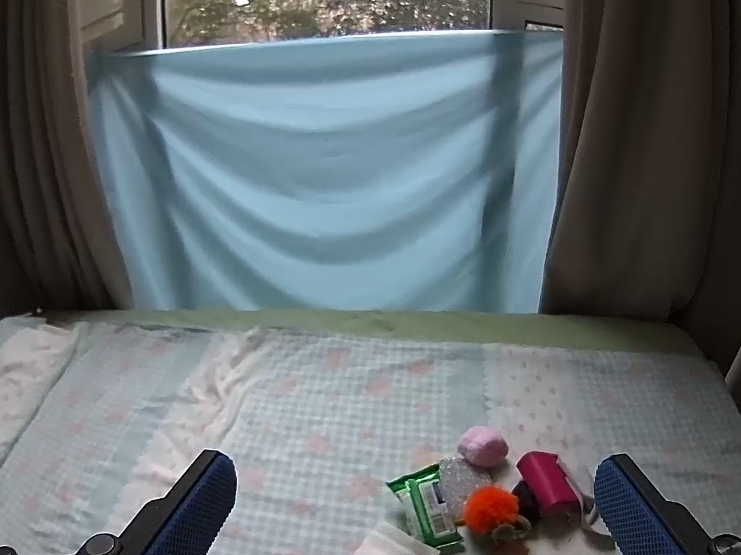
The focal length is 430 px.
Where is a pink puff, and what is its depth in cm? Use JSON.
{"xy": [482, 446], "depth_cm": 60.0}
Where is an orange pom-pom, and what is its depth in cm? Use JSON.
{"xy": [489, 509], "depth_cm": 51.0}
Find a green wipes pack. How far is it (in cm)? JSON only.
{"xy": [426, 507], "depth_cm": 53.7}
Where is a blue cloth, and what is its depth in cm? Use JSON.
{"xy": [319, 174], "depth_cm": 98.7}
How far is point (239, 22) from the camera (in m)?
0.77
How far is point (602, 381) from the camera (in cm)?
77.0
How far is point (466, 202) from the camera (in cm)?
103.0
